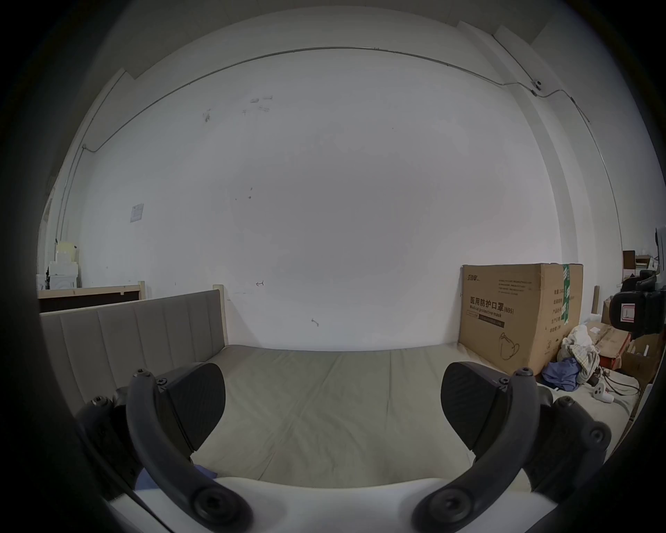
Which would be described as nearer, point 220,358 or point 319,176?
point 220,358

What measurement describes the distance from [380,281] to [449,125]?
1.357 meters

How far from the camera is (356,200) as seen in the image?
3.675 ft

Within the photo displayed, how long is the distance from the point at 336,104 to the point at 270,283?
1356 millimetres

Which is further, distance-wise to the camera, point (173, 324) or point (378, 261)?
point (378, 261)

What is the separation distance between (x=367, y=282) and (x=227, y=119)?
1689 millimetres

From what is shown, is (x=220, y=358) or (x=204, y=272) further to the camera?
(x=204, y=272)

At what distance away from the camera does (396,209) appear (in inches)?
43.73

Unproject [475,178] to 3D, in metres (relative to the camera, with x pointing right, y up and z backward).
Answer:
(1.025, 0.644, -1.086)

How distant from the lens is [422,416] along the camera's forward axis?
467 mm

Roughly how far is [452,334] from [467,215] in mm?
791

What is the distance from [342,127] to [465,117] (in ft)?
3.614

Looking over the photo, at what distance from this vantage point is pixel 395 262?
110.8 centimetres

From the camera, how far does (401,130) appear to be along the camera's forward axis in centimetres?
111.4

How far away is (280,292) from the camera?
112.6cm

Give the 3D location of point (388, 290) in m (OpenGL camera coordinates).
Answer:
(0.318, -0.133, -1.107)

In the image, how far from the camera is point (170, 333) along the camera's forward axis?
24.47 inches

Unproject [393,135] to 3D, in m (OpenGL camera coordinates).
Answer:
(0.410, 0.904, -1.116)

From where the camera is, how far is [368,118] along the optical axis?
112.4 centimetres

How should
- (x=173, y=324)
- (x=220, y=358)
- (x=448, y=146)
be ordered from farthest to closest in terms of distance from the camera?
(x=448, y=146), (x=220, y=358), (x=173, y=324)

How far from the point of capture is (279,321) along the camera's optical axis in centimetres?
112.2

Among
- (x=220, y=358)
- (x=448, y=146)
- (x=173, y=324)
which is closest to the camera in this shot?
(x=173, y=324)

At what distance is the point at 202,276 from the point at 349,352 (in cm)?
107.4
